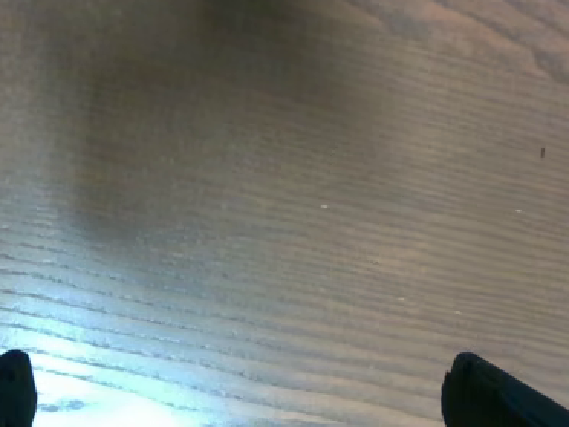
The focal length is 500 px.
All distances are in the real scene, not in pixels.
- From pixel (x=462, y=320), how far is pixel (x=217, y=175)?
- 139 millimetres
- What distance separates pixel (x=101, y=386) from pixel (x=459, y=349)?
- 168 millimetres
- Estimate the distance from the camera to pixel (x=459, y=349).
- 250 millimetres
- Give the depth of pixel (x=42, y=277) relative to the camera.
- 192 millimetres
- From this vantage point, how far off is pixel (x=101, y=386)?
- 201 millimetres
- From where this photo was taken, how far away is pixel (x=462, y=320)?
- 250 millimetres
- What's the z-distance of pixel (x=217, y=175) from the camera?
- 211 millimetres
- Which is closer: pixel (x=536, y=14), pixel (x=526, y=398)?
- pixel (x=526, y=398)
